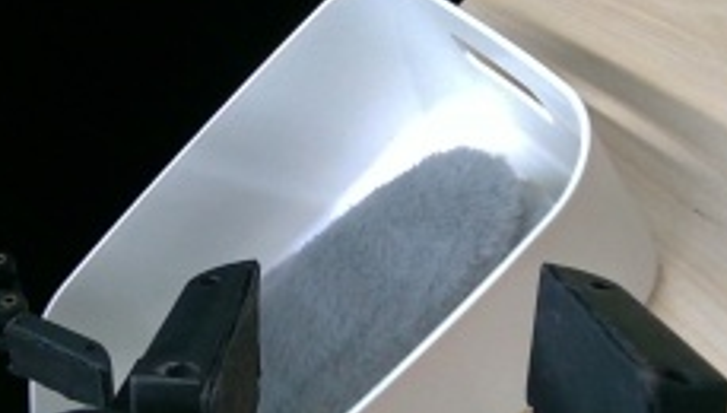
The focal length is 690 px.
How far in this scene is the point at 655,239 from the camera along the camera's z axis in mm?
287

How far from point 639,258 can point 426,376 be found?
0.306ft

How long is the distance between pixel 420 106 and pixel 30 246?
2.640ft

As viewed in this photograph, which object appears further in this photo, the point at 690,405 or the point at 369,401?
the point at 369,401

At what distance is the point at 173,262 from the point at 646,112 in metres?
0.26

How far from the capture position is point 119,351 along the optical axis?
40.2 cm

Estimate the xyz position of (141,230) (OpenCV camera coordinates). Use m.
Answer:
(-0.124, 0.013, 0.377)

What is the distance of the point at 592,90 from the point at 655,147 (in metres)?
0.05

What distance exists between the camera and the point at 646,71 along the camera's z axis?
0.34 meters

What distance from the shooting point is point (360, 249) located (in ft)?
0.97

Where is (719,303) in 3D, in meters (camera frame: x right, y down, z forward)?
(0.131, 0.036, 0.259)

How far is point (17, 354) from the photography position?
217 mm

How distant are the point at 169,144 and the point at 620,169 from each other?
81.1 cm

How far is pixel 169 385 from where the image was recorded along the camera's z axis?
6.7 centimetres

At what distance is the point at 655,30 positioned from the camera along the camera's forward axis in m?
0.34

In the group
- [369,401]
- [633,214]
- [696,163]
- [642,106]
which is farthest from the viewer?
[642,106]

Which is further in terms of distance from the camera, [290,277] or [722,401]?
[290,277]

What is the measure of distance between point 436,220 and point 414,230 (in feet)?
0.03

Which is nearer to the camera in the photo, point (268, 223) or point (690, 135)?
point (690, 135)

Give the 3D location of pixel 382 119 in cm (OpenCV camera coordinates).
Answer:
(1.0, -4.9, 39.8)

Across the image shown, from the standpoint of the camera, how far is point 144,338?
40.6 centimetres

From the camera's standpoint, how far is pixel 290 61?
35.9 cm

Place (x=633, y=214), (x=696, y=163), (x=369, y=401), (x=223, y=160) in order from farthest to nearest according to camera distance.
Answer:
1. (x=223, y=160)
2. (x=696, y=163)
3. (x=633, y=214)
4. (x=369, y=401)
